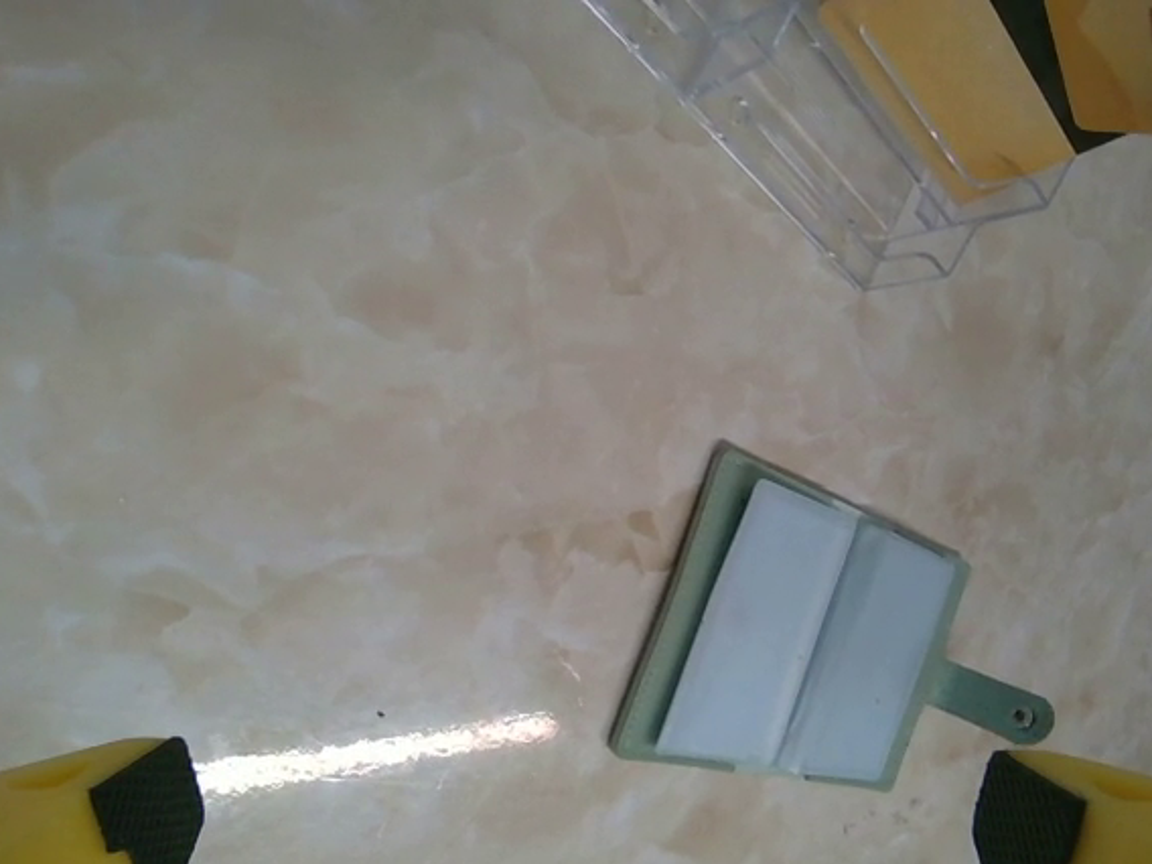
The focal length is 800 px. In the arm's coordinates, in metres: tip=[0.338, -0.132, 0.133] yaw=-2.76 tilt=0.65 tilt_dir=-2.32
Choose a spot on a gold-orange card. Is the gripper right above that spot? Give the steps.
Gold-orange card: pixel (1132, 55)
Where the gripper would land: (301, 555)
Error right in the image ≈ 0.176 m
Error up in the image ≈ 0.118 m
Image right, in the arm's axes = (cos(yaw), sin(yaw)) = (cos(-2.76), sin(-2.76)) = (-0.928, -0.372)
Image up, in the arm's axes = (-sin(yaw), cos(yaw)) = (0.372, -0.928)
Move = error right × image right + error up × image up = 0.176 × (-0.928, -0.372) + 0.118 × (0.372, -0.928) = (-0.119, -0.175) m
New position = tip + move = (0.338, -0.132) + (-0.119, -0.175) = (0.219, -0.307) m
Length of the move = √((-0.119)² + (-0.175)²) = 0.212 m
Lined up (within 0.02 m)? 0.212 ≥ 0.02, so no
